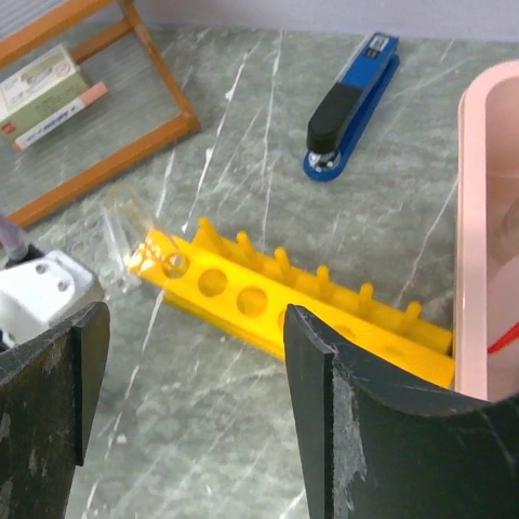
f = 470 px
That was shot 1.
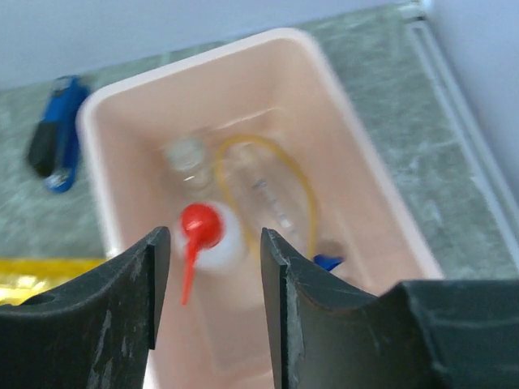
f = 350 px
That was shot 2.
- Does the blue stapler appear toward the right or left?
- Left.
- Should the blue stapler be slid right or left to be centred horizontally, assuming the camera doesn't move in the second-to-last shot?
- Left.
